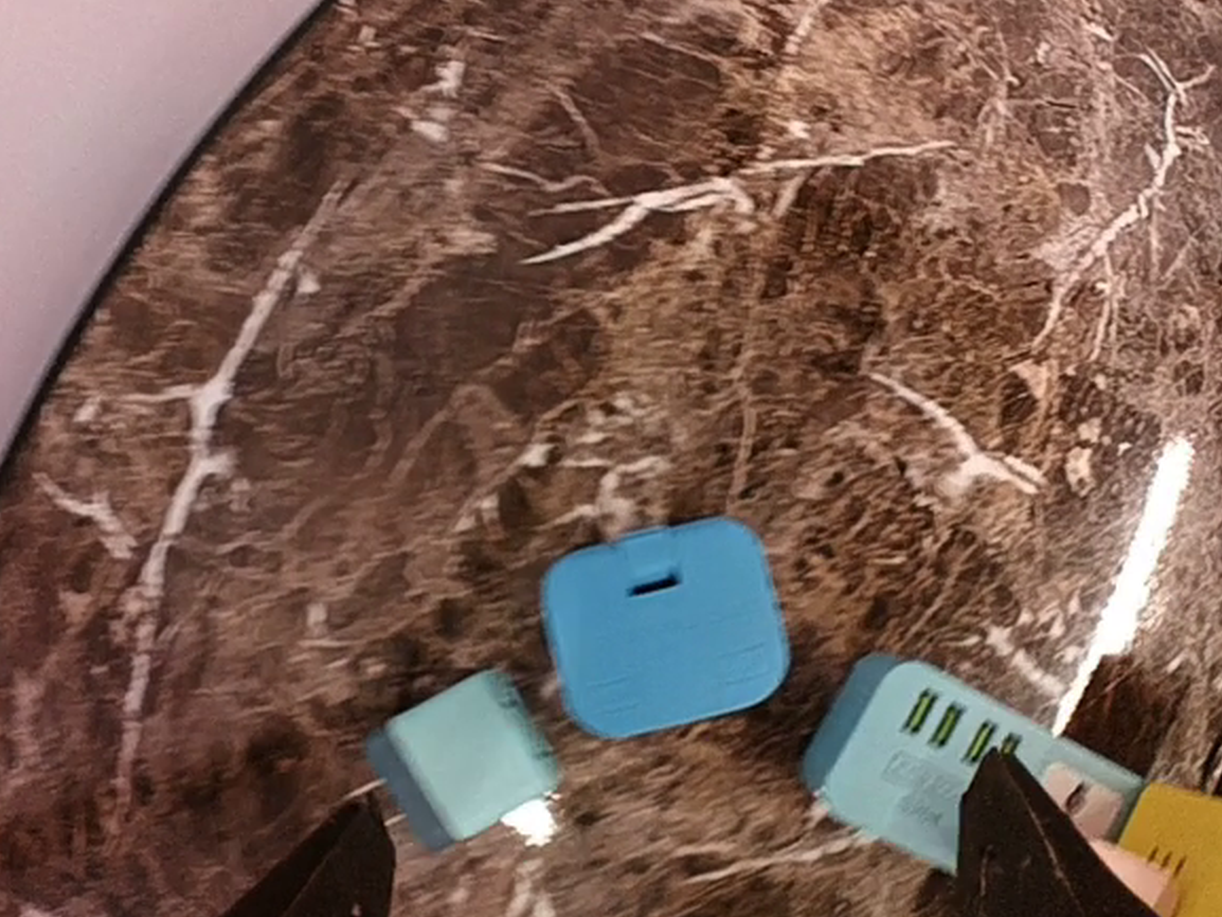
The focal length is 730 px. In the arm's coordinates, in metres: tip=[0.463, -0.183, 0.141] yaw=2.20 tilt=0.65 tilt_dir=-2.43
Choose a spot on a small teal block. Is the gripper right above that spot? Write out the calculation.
Small teal block: at (462, 759)
Spot straight below the gripper: (646, 731)
Error right in the image ≈ -0.051 m
Error up in the image ≈ -0.007 m
Image right, in the arm's axes = (cos(yaw), sin(yaw)) = (cos(2.20), sin(2.20)) = (-0.589, 0.808)
Image up, in the arm's axes = (-sin(yaw), cos(yaw)) = (-0.808, -0.589)
Move = error right × image right + error up × image up = -0.051 × (-0.589, 0.808) + (-0.007) × (-0.808, -0.589) = (0.036, -0.037) m
Target = tip + move = (0.463, -0.183) + (0.036, -0.037) = (0.499, -0.220) m
Length of the move = √(0.036² + (-0.037)²) = 0.052 m
Lined up (within 0.02 m)? 0.052 ≥ 0.02, so no
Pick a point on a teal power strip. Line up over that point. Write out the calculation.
Teal power strip: at (901, 744)
Spot straight below the gripper: (646, 731)
Error right in the image ≈ 0.070 m
Error up in the image ≈ -0.006 m
Image right, in the arm's axes = (cos(yaw), sin(yaw)) = (cos(2.20), sin(2.20)) = (-0.589, 0.808)
Image up, in the arm's axes = (-sin(yaw), cos(yaw)) = (-0.808, -0.589)
Move = error right × image right + error up × image up = 0.070 × (-0.589, 0.808) + (-0.006) × (-0.808, -0.589) = (-0.036, 0.060) m
Target = tip + move = (0.463, -0.183) + (-0.036, 0.060) = (0.427, -0.123) m
Length of the move = √((-0.036)² + 0.060²) = 0.070 m
Lined up to begin with (within 0.02 m)? 0.070 ≥ 0.02, so no
